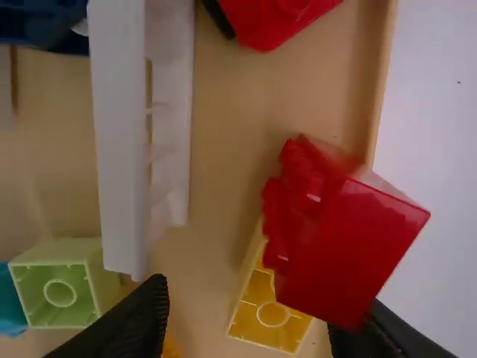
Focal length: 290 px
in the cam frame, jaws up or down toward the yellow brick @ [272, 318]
down
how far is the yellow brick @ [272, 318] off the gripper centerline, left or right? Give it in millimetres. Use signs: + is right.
+11
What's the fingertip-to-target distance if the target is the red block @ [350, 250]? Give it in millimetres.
46
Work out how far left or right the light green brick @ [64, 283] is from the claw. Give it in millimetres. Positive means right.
-73
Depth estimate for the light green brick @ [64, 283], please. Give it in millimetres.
116
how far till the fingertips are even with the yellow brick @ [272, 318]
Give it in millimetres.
12
